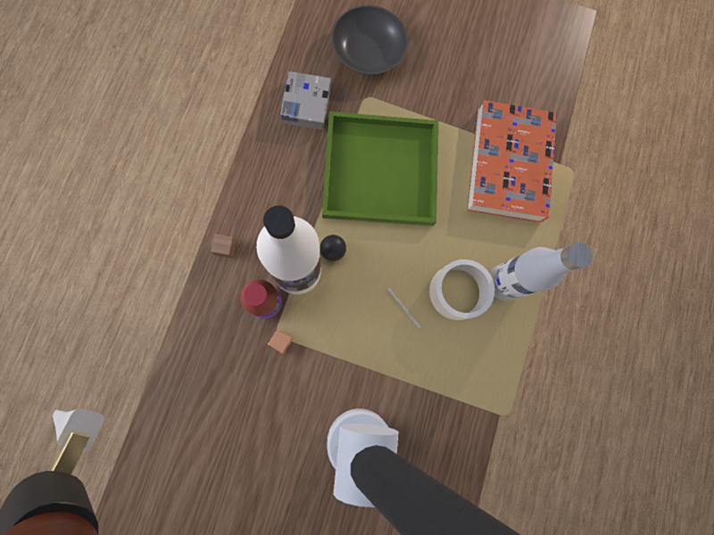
The depth of the bottle @ column 261, row 299 is 0.615 m.
Of the block @ column 280, row 341 and the spot at column 83, row 381, the one with the larger depth is the spot at column 83, row 381.
The range from the camera to the ball @ column 333, row 248 is 0.708 m.
Between the bottle @ column 261, row 299 and the ball @ column 333, row 248, the distance is 0.150 m.
The estimated depth of the spot at column 185, row 241 from the camera is 1.571 m.
